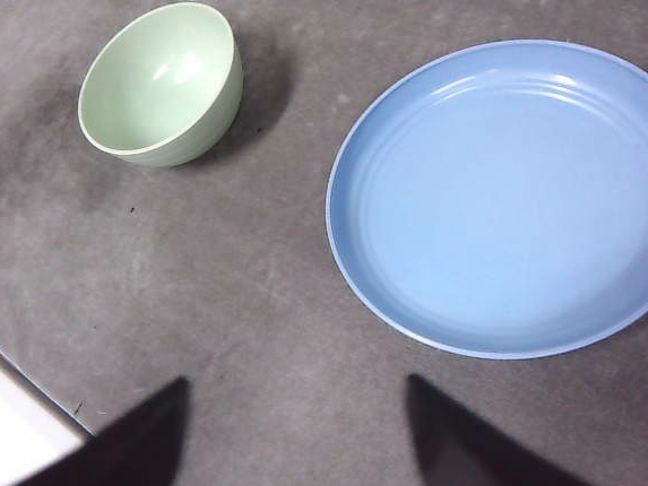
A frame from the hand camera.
- Tell me whether the blue plate at pixel [487, 192] is left or right of the end effector. Answer in JSON.
- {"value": "right"}
- How much do I need to move up or down, in my own frame, to center the gripper on the green bowl at pixel [162, 89]? [mm] Answer in JSON. Use signs: + is down.
- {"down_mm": -57}
- How far ahead of the fingertips, along the approach axis, is the blue plate at pixel [487, 192]? [mm] Answer in JSON.
- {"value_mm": 206}
- side-to-side offset of the green bowl at pixel [162, 89] from fingertips
[mm] Answer in JSON. Use signs: + is right.
- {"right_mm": -115}
- Would moving the gripper 230 millimetres in its pointing direction leave it still before the green bowl at pixel [162, 89]? Answer in JSON.
- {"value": true}
